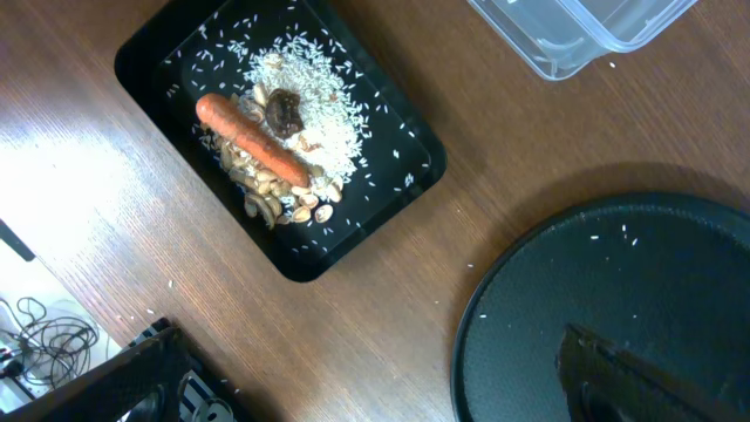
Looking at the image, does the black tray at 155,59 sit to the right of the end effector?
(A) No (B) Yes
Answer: A
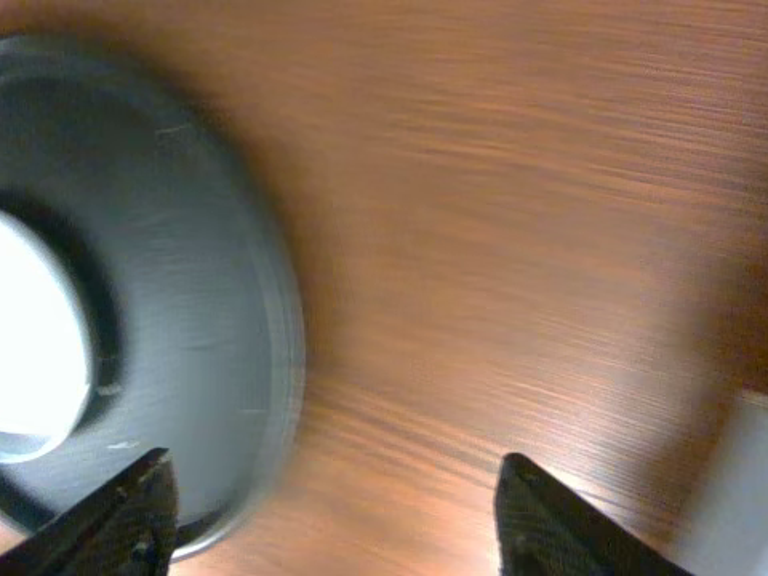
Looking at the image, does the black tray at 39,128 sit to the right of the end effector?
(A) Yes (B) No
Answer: B
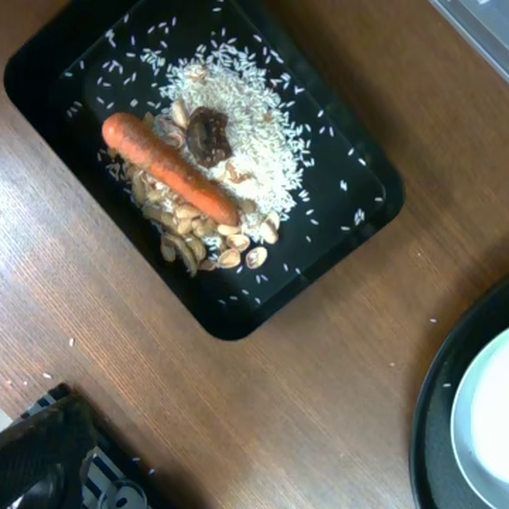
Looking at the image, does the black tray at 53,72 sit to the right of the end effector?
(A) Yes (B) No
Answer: B
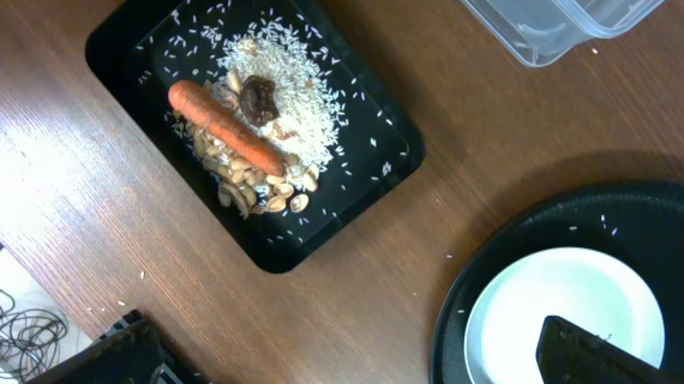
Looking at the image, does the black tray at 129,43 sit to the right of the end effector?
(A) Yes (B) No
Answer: B
